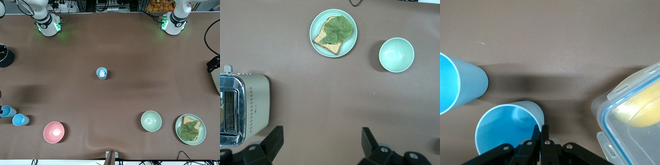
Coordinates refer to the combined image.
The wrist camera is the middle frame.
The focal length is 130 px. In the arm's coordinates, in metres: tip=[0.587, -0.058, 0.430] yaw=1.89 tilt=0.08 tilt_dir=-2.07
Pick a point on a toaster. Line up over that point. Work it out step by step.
Toaster: at (244, 106)
Where the gripper would land: (334, 94)
Gap right in the picture: about -0.295 m
Gap up in the picture: about -0.015 m
Picture right, in the arm's axes = (cos(yaw), sin(yaw)) = (cos(1.89), sin(1.89)) = (-0.314, 0.949)
Picture up, in the arm's axes = (-sin(yaw), cos(yaw)) = (-0.949, -0.314)
Move = gap right * picture right + gap up * picture up = -0.295 * (-0.314, 0.949) + (-0.015) * (-0.949, -0.314) = (0.107, -0.275) m
Target = tip + move = (0.587, -0.058) + (0.107, -0.275) = (0.694, -0.333) m
Distance to move = sqrt(0.107^2 + (-0.275)^2) = 0.295 m
Lined up already (within 0.02 m)? 0.295 >= 0.02, so no
